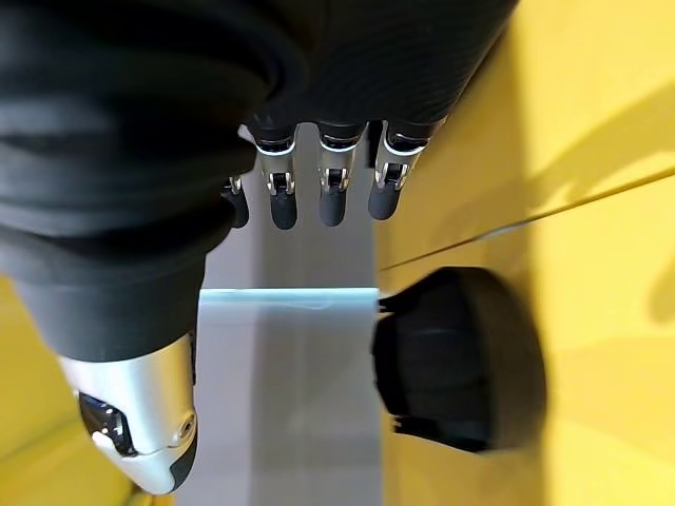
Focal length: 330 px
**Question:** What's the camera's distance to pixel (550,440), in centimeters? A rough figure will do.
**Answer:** 21

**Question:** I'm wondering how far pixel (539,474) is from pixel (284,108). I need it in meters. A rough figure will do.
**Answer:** 0.28

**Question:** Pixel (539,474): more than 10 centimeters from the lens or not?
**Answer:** yep

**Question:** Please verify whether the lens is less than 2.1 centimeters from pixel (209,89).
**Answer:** nope

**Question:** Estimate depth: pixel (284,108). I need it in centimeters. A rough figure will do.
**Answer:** 7

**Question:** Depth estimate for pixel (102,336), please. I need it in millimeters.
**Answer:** 61

